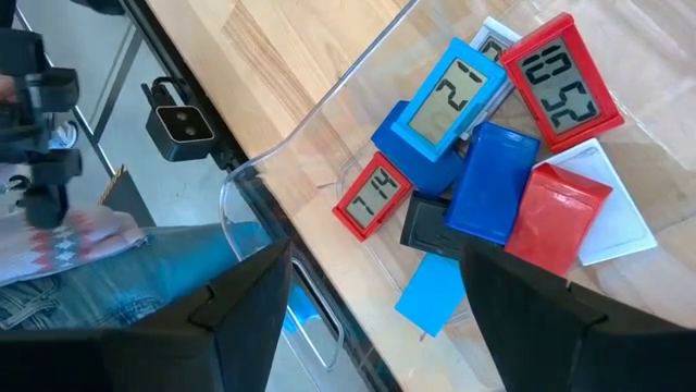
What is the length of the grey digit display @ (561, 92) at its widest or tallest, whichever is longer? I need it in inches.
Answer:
Roughly 1.7 in
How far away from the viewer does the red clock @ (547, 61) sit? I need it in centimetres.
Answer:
Roughly 17.5 cm
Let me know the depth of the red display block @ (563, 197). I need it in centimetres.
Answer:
Roughly 17.8 cm
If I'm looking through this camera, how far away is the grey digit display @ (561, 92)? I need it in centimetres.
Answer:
Roughly 17.9 cm
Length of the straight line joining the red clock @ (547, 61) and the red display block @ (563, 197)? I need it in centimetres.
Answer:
Roughly 6.9 cm
